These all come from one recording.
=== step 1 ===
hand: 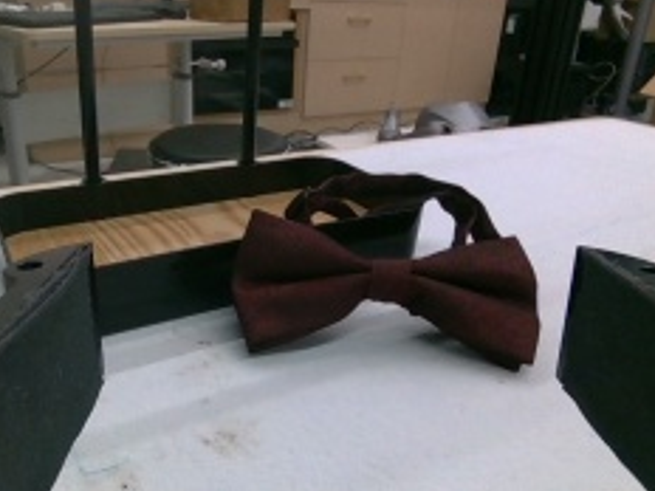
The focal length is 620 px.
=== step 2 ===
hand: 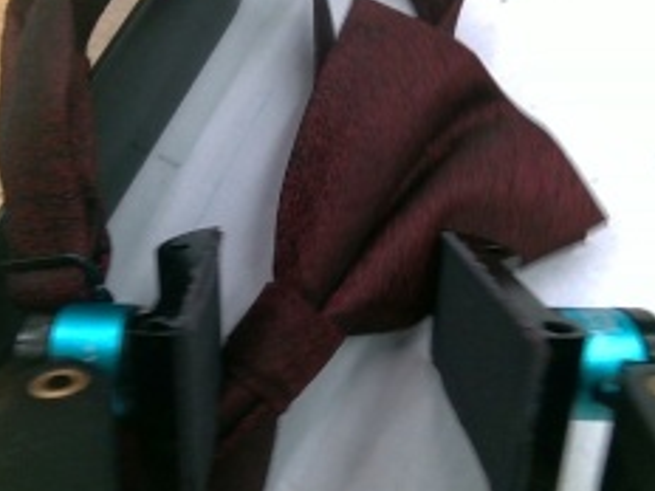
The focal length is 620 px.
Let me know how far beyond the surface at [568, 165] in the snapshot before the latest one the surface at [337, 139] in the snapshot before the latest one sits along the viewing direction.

Approx. 2.507 m.

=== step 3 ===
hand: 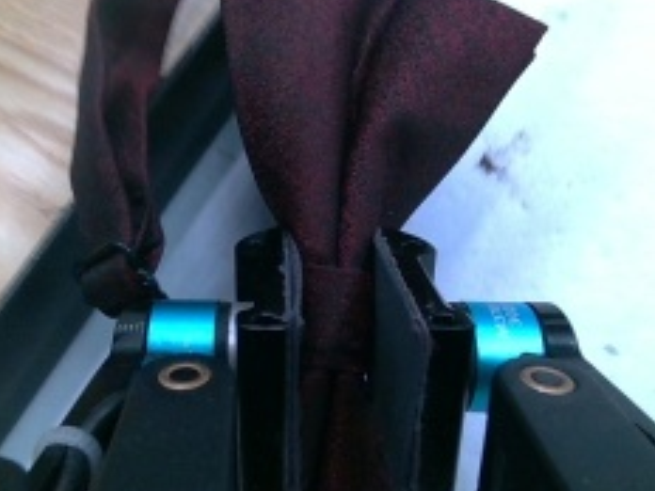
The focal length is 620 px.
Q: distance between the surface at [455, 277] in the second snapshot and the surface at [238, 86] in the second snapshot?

Approx. 0.065 m.

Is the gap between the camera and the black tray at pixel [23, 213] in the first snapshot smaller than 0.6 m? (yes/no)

Yes.

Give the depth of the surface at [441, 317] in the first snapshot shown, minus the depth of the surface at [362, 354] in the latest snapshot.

0.147 m.

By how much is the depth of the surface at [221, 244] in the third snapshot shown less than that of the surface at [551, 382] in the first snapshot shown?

0.103 m.

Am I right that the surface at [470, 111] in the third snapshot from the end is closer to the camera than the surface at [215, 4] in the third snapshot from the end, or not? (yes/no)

No.

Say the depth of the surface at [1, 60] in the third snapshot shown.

Approx. 0.136 m.

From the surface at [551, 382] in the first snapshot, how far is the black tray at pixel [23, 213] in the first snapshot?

Approx. 0.248 m.

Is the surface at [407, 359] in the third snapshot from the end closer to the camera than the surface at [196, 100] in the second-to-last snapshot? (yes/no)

No.

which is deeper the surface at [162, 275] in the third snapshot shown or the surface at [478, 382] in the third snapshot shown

The surface at [162, 275] in the third snapshot shown.

